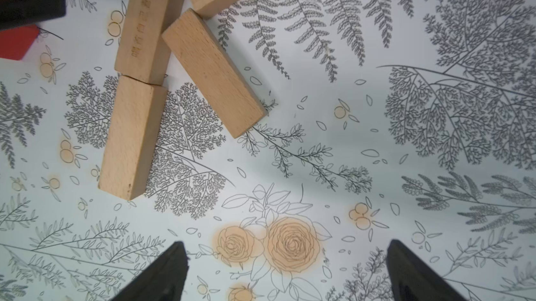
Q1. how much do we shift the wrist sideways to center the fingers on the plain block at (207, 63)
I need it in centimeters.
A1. left 4.9

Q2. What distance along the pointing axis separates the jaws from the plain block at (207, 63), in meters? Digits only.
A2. 0.074

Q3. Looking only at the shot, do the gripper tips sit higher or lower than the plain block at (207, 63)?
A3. lower

